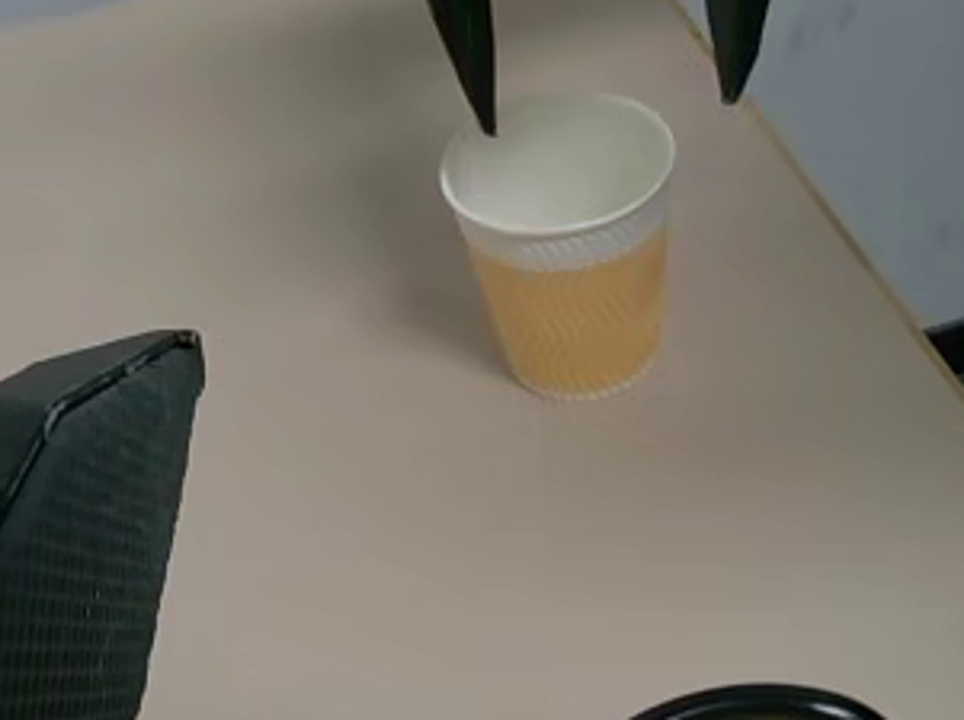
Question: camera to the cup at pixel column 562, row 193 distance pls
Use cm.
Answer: 41.1 centimetres

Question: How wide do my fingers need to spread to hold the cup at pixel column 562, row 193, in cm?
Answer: 5.9 centimetres

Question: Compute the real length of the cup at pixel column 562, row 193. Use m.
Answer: 0.096 metres

